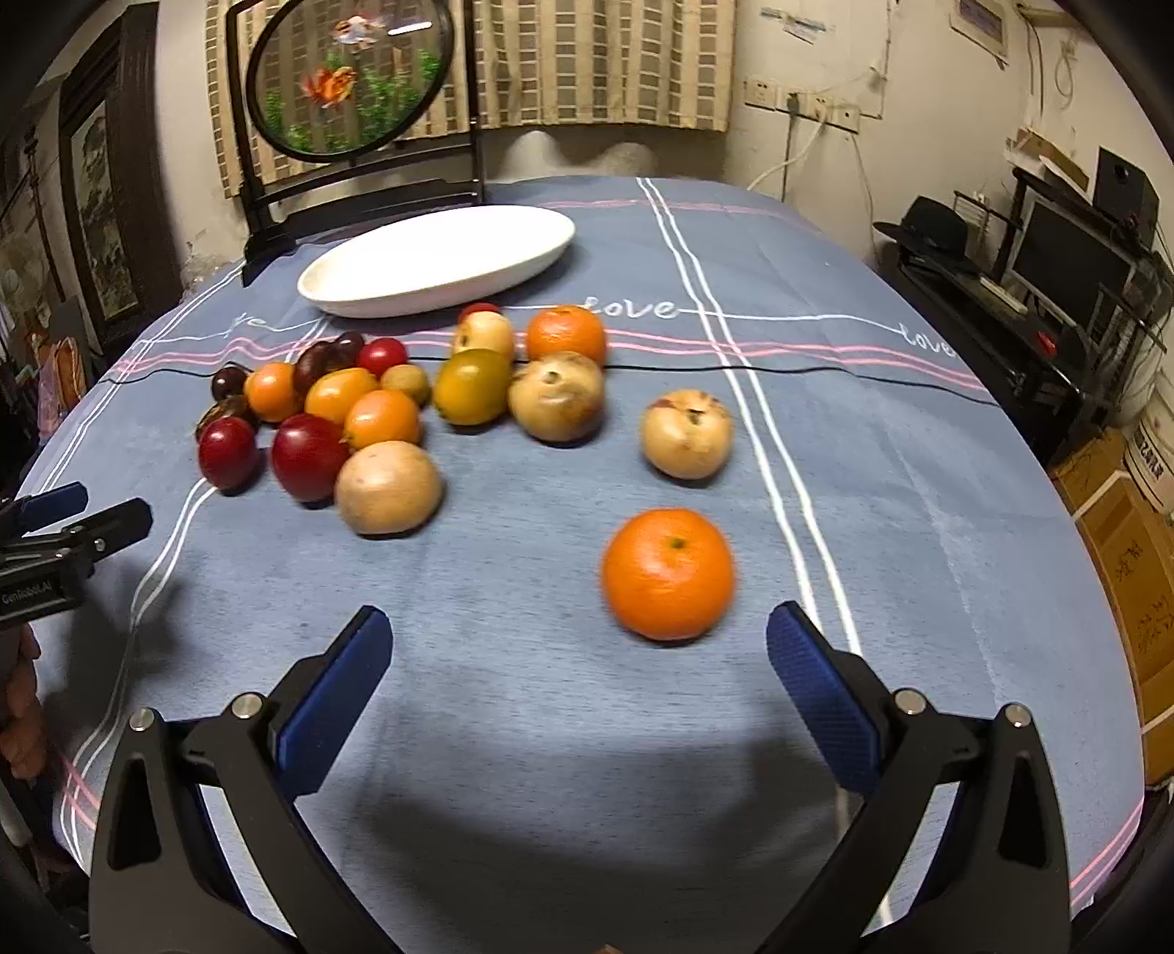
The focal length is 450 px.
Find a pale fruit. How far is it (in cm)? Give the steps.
Position in the image: (687, 433)
Edges: (640, 435), (733, 435)
Size in pixels = 733 - 640 = 93 px
Real size ≈ 4.0 cm
Distance = focal length × real size / size in pixels = 450 × 4.0 / 93 = 19.4 cm
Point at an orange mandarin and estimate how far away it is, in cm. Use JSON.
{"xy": [667, 573], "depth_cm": 12.7}
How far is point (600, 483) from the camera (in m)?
0.193
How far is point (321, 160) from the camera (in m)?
0.410
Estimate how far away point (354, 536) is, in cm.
17.3
